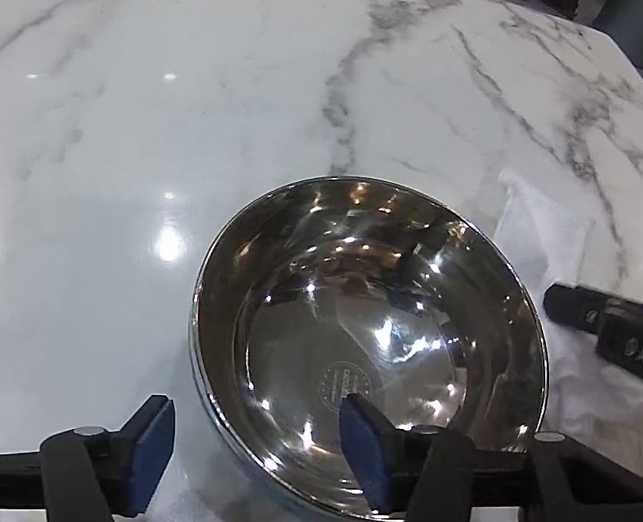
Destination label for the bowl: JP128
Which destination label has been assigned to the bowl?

The bowl has been assigned the destination label JP128.

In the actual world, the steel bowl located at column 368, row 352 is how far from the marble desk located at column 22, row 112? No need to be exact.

0.23m or so.

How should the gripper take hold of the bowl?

Grip it gently by the rim.

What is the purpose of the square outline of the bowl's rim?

The rim is round, not square.

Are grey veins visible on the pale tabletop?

Yes, grey veins run across the pale tabletop.

